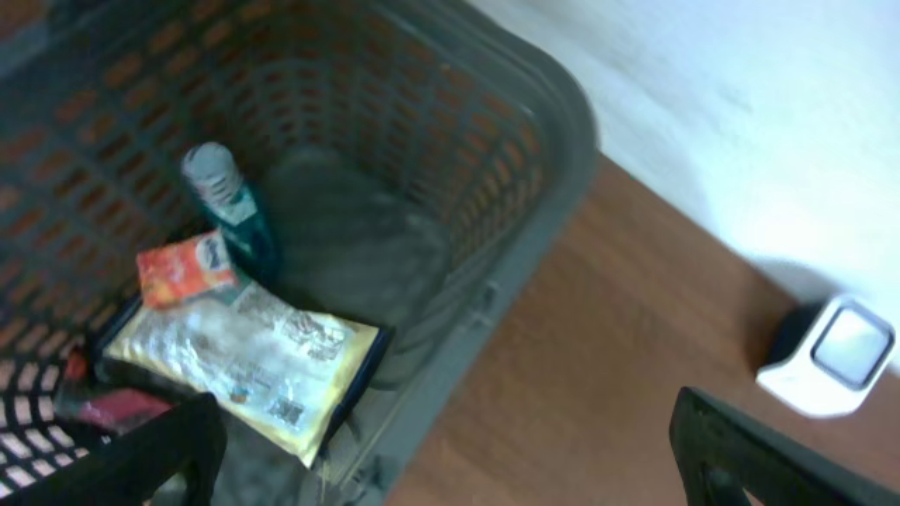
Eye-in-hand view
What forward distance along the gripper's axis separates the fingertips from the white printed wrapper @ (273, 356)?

25.9 cm.

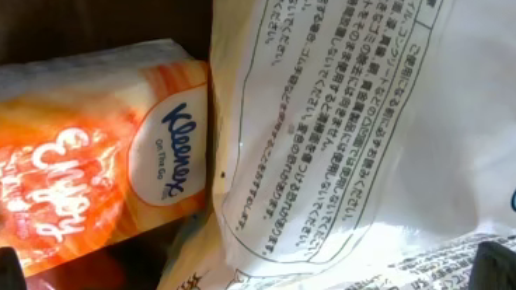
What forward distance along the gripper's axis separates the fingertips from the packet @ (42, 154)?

1.6 cm.

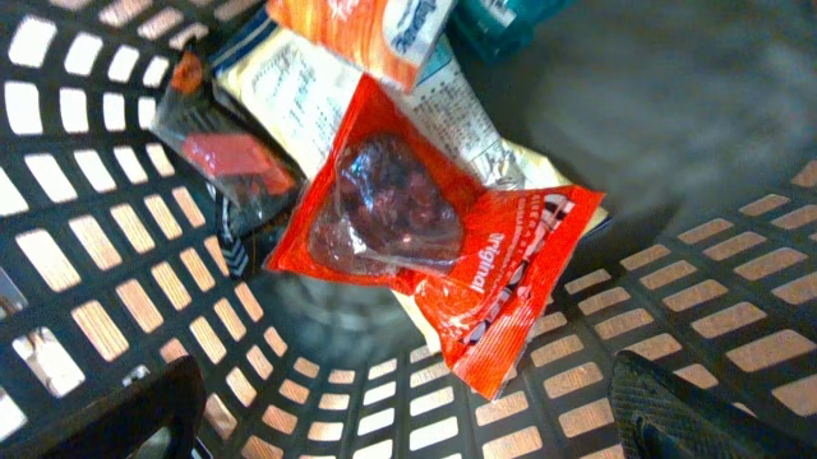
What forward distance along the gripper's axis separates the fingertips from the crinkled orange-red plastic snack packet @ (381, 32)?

13.2 cm.

